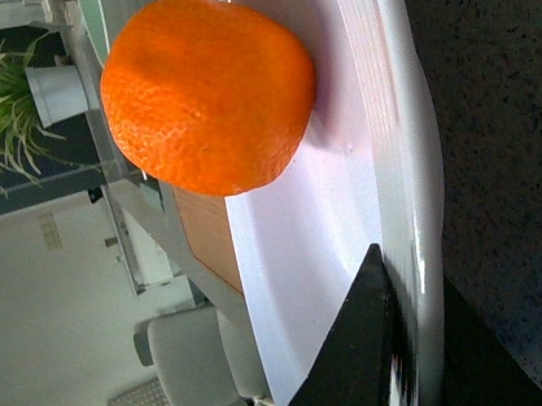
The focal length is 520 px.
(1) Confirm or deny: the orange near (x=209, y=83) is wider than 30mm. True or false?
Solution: True.
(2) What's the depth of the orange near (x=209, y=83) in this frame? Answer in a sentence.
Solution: The orange near (x=209, y=83) sits 14.6cm from the camera.
